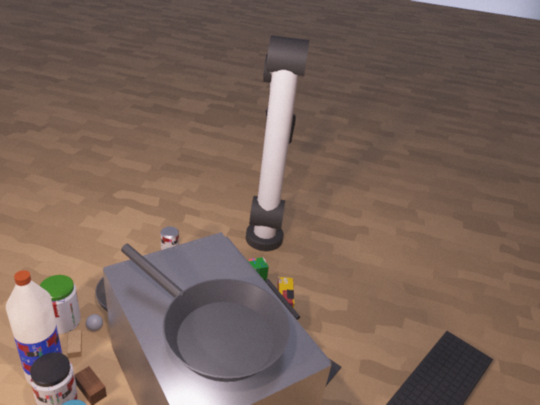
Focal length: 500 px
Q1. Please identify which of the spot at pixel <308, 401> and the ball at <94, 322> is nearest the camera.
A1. The spot at pixel <308, 401>

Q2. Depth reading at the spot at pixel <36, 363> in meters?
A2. 1.03 meters

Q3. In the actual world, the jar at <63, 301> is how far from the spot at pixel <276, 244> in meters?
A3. 0.67 meters

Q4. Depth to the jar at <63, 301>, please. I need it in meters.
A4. 1.19 meters

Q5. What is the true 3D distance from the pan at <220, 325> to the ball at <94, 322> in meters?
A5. 0.44 meters

